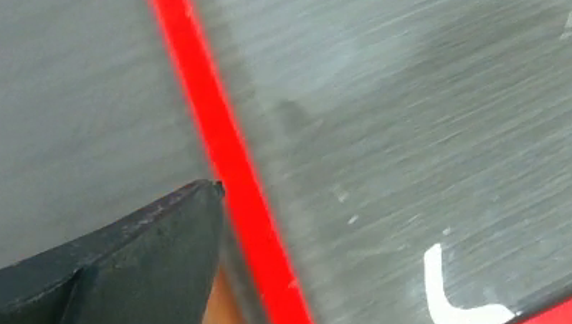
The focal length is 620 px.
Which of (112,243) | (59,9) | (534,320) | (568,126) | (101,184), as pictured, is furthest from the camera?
(59,9)

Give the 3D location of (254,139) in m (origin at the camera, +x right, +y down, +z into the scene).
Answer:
(-0.017, -0.014, 0.386)

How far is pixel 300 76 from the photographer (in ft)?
1.28

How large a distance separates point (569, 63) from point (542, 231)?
11.1 cm

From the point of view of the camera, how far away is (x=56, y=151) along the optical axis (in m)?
0.40

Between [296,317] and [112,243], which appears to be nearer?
[112,243]

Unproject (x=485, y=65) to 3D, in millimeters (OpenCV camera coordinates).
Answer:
(127, -61, 378)

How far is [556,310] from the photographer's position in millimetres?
328

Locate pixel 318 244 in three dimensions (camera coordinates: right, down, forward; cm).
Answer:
(2.1, 4.8, 37.0)

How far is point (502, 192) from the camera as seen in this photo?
1.187 feet

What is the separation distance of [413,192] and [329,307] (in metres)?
0.08

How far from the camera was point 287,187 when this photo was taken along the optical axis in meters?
0.38

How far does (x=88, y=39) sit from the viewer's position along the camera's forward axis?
0.41 m

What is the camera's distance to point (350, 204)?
0.37 metres

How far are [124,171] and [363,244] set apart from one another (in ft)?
0.48

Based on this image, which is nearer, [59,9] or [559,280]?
[559,280]

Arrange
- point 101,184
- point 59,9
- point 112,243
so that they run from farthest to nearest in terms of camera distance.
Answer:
point 59,9 → point 101,184 → point 112,243

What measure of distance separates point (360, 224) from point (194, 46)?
0.14 metres

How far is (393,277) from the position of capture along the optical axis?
0.36 meters

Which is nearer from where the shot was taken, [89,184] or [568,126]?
[568,126]

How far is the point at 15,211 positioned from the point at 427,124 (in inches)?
9.65

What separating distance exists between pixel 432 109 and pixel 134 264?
29.4 cm

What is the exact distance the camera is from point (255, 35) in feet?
1.31
